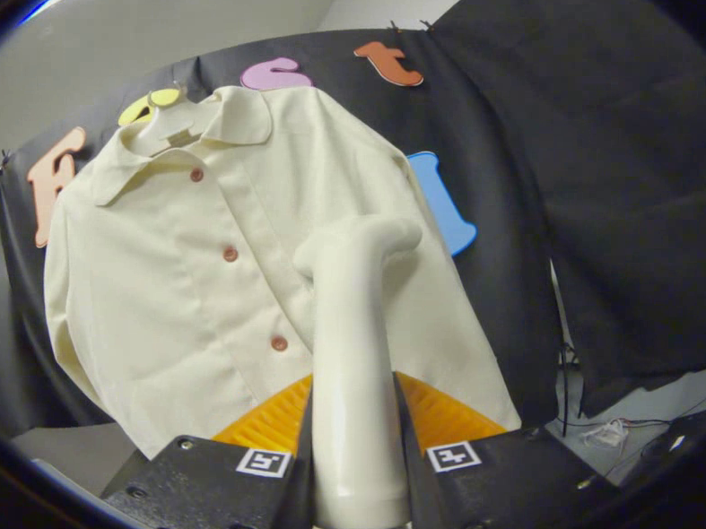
the garment steamer seen at 357,367/the cream shirt seen at 209,277 closer to camera	the garment steamer
the spot at 395,134/the spot at 414,324 closer to camera	the spot at 414,324
the spot at 347,166/the spot at 186,290 closer to camera	the spot at 186,290
the spot at 396,191/the spot at 209,225 closer to camera	the spot at 209,225
camera-to-spot at 223,455 distance	6.2 centimeters
the cream shirt seen at 209,277 ↔ the spot at 223,455 distance	20.7 centimeters
